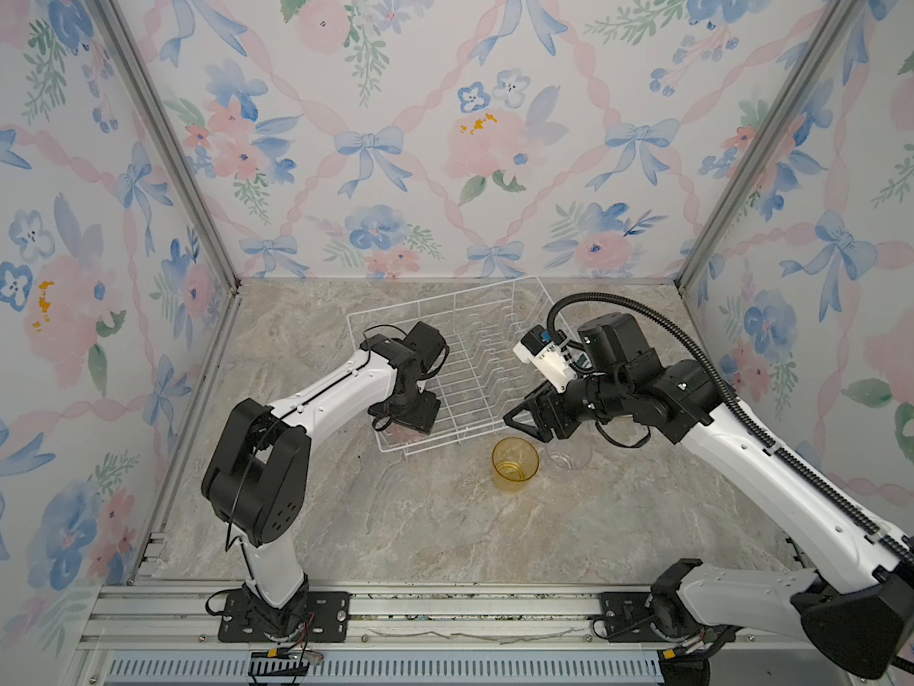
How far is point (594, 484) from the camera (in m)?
0.898
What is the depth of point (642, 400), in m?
0.517
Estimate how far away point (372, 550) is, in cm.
82.4
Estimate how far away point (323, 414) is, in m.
0.523
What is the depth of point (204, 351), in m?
1.153
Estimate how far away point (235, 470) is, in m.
0.497
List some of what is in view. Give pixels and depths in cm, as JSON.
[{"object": "yellow glass cup", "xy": [514, 461], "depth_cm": 91.2}]
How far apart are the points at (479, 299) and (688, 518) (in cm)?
63.8
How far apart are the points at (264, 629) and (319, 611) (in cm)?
9.4
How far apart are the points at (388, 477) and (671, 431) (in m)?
0.550
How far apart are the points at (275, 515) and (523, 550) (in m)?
0.512
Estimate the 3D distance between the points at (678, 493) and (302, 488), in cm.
72.6
